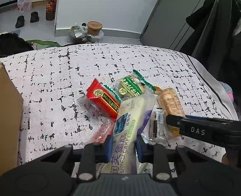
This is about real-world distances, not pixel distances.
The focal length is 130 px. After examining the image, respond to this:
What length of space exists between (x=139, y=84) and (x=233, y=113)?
1.060 ft

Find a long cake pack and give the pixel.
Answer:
[131, 116]

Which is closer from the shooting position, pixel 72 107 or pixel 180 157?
pixel 180 157

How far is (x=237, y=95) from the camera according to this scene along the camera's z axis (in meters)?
0.333

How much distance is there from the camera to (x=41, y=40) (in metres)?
0.982

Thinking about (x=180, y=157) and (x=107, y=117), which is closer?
(x=180, y=157)

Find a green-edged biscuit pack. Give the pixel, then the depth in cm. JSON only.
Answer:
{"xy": [135, 87], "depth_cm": 23.7}

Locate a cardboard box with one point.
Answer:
(0, 112)

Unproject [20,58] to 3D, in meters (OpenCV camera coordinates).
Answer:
(-0.231, -0.096, 0.230)

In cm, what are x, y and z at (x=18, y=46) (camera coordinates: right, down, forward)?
(-72.0, -38.1, 67.2)

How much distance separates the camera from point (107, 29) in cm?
121.1

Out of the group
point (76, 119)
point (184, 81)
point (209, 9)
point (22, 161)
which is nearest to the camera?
point (22, 161)

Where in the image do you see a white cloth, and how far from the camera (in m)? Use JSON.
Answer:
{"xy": [108, 62], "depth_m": 0.285}

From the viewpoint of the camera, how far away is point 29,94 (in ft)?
0.651

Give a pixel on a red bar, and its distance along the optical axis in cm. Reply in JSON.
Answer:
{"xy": [103, 101], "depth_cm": 18.0}

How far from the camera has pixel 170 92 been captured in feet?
0.827

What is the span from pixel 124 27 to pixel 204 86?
119.6cm

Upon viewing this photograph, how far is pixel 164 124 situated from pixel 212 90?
25.7cm

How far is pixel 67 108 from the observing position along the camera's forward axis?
0.206m

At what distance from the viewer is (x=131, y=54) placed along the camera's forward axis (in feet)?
1.054

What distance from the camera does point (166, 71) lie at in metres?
0.330

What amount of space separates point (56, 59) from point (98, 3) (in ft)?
3.398
